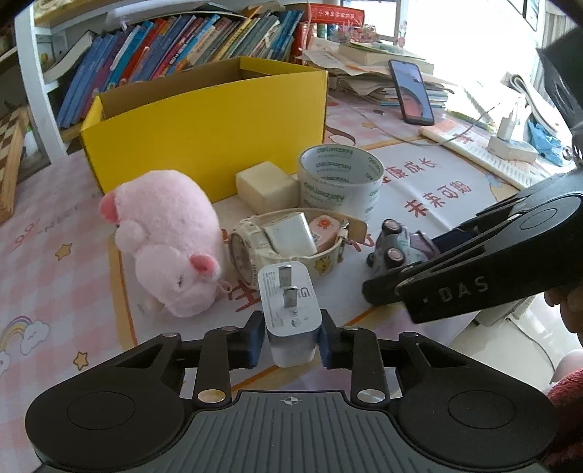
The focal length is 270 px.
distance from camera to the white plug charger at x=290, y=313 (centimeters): 12.1
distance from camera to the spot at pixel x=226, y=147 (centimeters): 23.1
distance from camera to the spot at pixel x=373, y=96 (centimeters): 53.9
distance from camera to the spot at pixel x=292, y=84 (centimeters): 22.0
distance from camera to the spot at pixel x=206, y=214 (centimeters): 17.4
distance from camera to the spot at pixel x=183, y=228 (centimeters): 15.7
